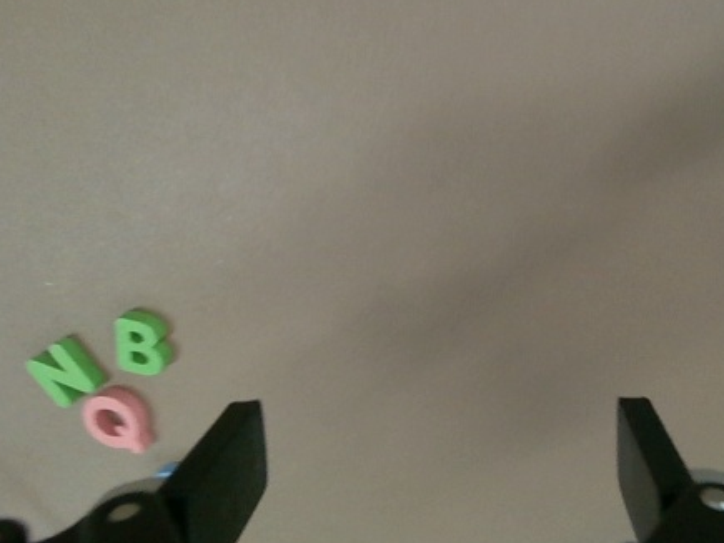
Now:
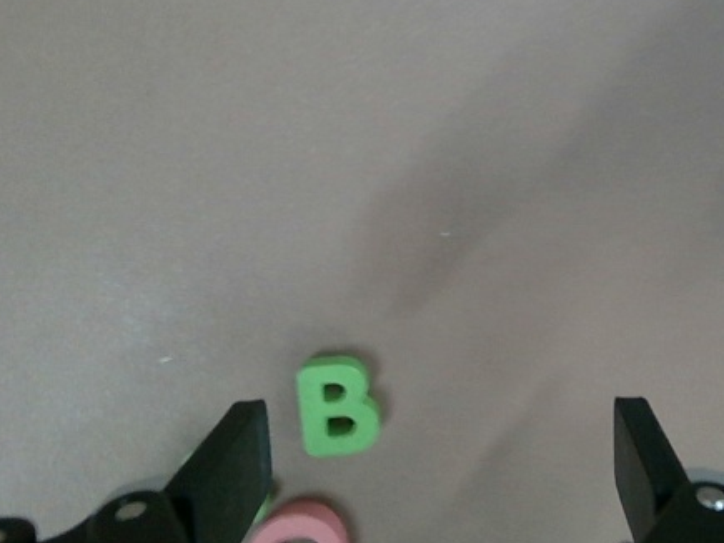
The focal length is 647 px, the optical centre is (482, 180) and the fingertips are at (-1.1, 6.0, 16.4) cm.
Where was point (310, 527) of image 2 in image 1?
[116, 405]
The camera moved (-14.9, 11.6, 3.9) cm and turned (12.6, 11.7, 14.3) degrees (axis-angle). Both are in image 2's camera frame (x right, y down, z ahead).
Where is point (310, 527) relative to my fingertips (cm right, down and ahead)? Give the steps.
In image 1: (116, 405)
Lens distortion: small
Without the rotation = (116, 405) rotated by (-12.6, -11.7, -14.3) degrees = (-41, 769)
Shift in x = -41 - 310 = -351 px
Pixels from centre = -41 - 482 = -523 px
Depth = (focal length · move right - pixels from centre · move ahead) / shift = (647 · (-14.9) - (-523) · 3.9) / (-351) = (-9640.3 - (-2039.7)) / (-351) = -7600.6 / (-351) = 21.7 cm
Right of the camera ≈ -5.9 cm
Down from the camera ≈ 11.8 cm
Offset = (right, down, depth) - fingertips = (-5.9, 11.8, 21.7) - (-1.1, 6.0, 16.4) = (-4.8, 5.8, 5.3) cm
Between the fingers? no
